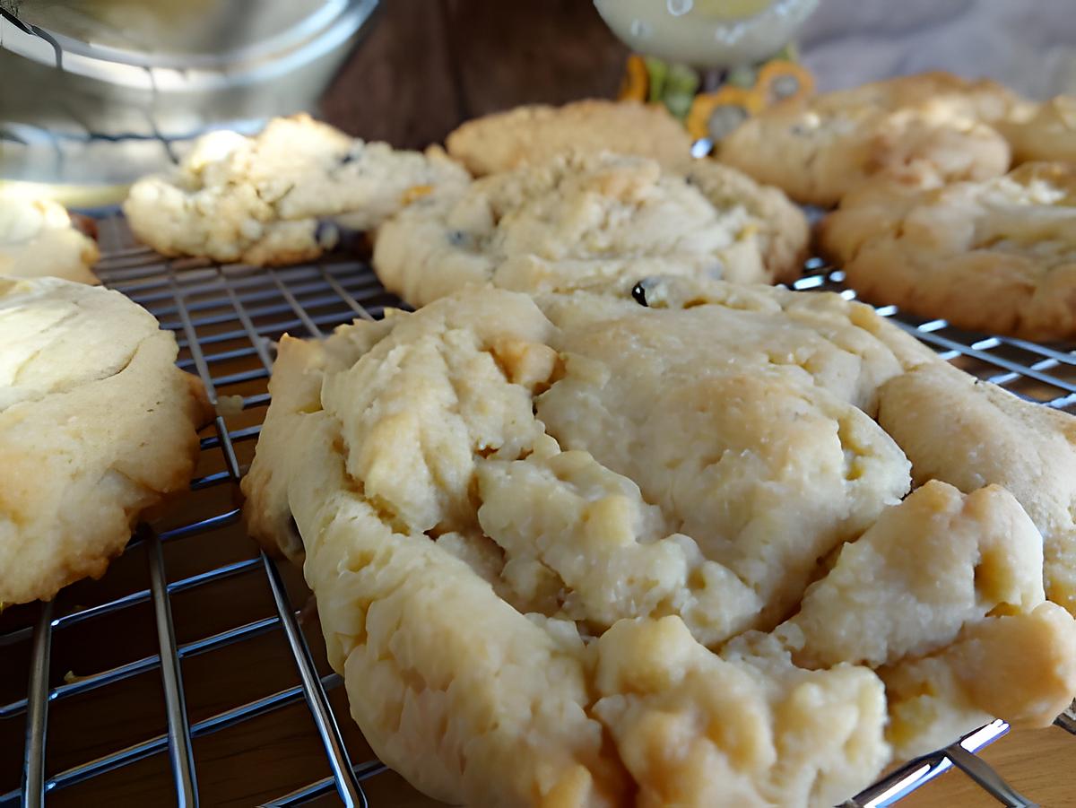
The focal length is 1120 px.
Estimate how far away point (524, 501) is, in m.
0.127
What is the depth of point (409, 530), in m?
0.130
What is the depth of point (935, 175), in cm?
23.2
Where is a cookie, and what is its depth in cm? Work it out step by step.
Pixel: (590, 227)
Edge pixels: (377, 240), (802, 217)
Size in the image = √((802 - 377)² + (240 - 217)²) = 426 px
Physical size ≈ 8.0 cm
Distance from the camera = focal length · physical size / size in the image = 1120 · 8.0 / 426 = 21.0 cm
